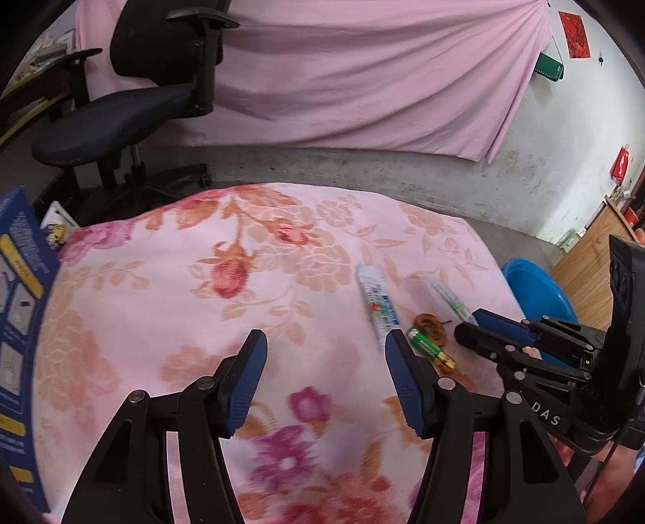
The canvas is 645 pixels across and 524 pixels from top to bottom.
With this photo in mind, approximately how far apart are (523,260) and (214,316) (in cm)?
47.4

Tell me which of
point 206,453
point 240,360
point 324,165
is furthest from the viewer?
point 324,165

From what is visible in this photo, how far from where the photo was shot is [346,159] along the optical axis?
0.99 metres

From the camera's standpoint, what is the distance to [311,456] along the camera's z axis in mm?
84

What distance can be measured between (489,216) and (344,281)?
1.63 meters

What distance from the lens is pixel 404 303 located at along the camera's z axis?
17.7cm

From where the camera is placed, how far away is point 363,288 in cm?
17.6

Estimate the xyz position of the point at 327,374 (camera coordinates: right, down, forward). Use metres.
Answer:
(0.002, 0.052, 0.118)

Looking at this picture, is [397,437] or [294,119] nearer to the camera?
[397,437]

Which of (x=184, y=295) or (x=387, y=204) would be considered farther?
(x=387, y=204)

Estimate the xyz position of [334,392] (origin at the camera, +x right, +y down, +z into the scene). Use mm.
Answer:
(5, 60, 112)

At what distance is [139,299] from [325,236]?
0.14m

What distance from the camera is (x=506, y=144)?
91.3 cm

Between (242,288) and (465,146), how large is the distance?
1144mm

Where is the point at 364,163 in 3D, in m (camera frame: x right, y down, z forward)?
(0.180, -0.475, 1.011)

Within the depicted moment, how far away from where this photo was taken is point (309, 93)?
2.244ft

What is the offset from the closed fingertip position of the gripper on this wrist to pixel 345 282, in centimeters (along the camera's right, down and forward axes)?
(1.6, -2.7, 4.4)

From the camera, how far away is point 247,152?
2.947ft

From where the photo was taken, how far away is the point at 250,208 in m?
0.19

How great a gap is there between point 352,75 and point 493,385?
35.65 inches

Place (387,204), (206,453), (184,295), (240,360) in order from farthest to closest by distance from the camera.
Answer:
1. (387,204)
2. (184,295)
3. (240,360)
4. (206,453)

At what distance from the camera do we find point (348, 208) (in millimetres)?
223

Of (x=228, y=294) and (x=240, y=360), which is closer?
(x=240, y=360)

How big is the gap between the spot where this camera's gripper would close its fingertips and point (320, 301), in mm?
30

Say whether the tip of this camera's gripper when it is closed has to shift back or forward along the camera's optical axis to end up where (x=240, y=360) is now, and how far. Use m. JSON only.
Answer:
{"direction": "back", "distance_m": 0.044}

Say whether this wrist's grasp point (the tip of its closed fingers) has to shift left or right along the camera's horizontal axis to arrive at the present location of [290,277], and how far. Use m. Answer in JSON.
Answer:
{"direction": "left", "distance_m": 0.021}

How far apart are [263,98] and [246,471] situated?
2.990 feet
